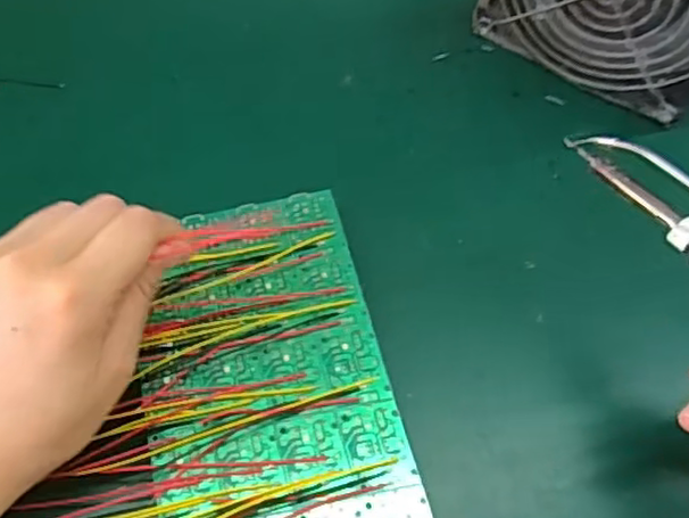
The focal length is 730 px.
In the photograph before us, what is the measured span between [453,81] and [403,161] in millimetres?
65

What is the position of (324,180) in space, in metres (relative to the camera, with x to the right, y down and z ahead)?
(-0.012, -0.039, 0.365)

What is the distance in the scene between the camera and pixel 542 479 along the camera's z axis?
0.311 m

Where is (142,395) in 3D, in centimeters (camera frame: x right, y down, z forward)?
(-8.4, 5.7, 29.2)

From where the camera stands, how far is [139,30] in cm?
41.8

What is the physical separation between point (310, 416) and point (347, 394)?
0.018 m

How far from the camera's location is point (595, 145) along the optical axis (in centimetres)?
31.7

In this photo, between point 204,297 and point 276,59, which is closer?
point 204,297

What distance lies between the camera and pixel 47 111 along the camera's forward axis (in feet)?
1.242

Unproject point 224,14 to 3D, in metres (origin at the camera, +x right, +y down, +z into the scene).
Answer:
(-0.073, -0.147, 0.431)

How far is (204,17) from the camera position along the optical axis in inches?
16.84

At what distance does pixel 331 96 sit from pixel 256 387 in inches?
6.87

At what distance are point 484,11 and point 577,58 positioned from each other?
0.182 feet

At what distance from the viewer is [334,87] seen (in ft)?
1.322

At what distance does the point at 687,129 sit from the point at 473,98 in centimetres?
10.6

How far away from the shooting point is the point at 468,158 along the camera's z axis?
381 millimetres

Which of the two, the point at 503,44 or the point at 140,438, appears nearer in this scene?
the point at 140,438

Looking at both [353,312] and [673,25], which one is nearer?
[353,312]

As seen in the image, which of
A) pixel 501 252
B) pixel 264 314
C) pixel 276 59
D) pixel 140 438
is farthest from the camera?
pixel 276 59

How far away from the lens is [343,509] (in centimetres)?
28.3

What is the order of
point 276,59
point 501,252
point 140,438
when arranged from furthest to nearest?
point 276,59, point 501,252, point 140,438

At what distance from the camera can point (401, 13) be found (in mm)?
436

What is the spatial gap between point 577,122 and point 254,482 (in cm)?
25.3
